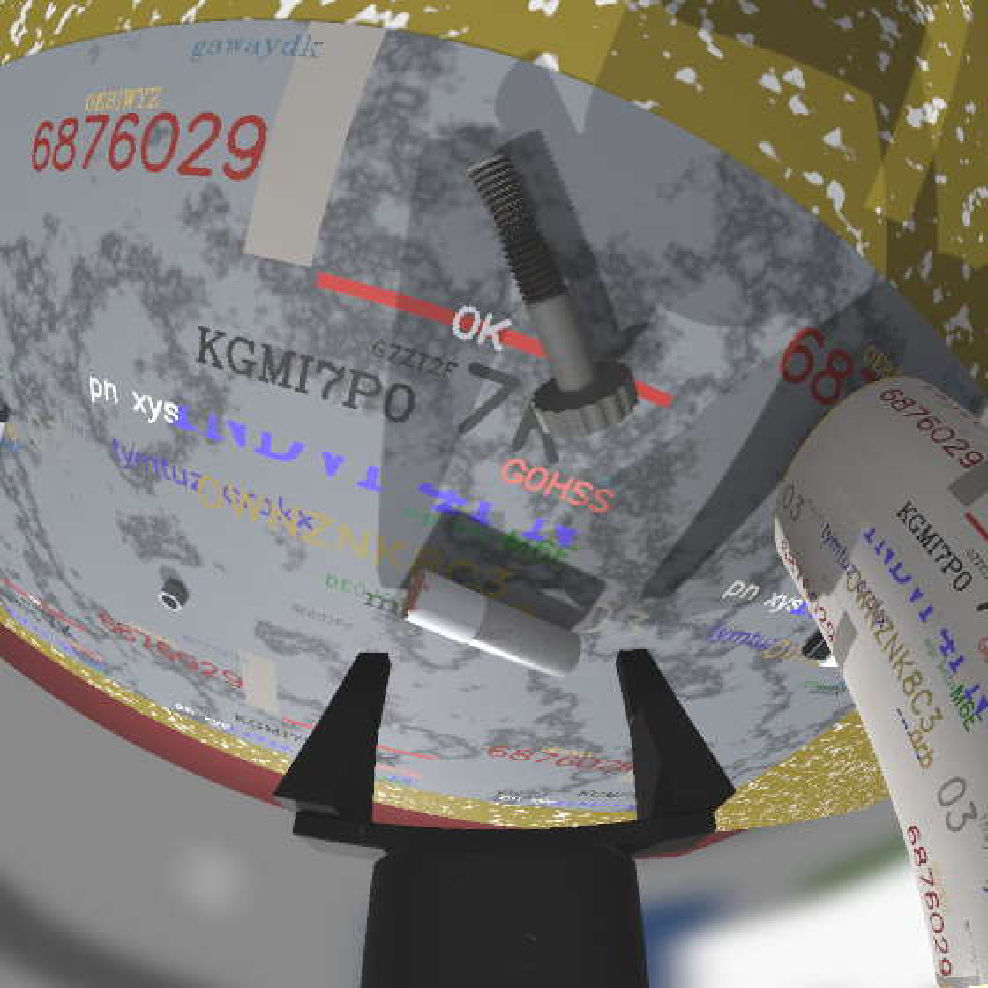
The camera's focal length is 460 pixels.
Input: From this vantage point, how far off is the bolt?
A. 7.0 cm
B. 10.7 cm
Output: A. 7.0 cm
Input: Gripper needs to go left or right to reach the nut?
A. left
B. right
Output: A. left
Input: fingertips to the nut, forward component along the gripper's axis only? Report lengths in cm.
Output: 1.1 cm.
